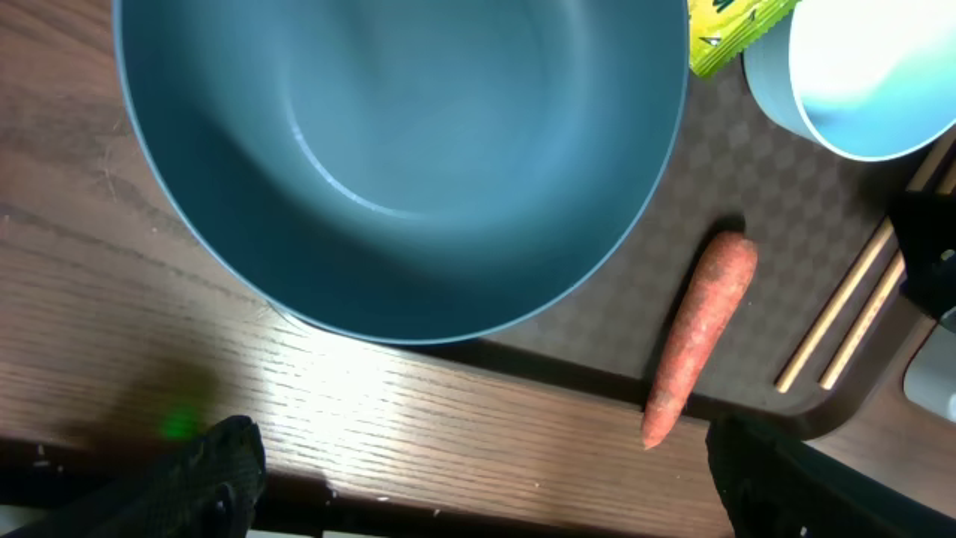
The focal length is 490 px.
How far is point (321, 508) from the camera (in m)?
0.29
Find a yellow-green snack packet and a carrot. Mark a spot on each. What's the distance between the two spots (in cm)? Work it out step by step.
Yellow-green snack packet: pixel (732, 23), depth: about 20.3 cm
Carrot: pixel (725, 269), depth: about 26.0 cm
Difference in the image plane: about 10.7 cm
Depth difference = 26.0 - 20.3 = 5.7 cm
Straight-line distance = sqrt(difference in the image plane^2 + depth difference^2) = sqrt(10.7^2 + 5.7^2) = 12.1 cm
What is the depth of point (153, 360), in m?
0.24
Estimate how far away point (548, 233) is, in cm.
23.1
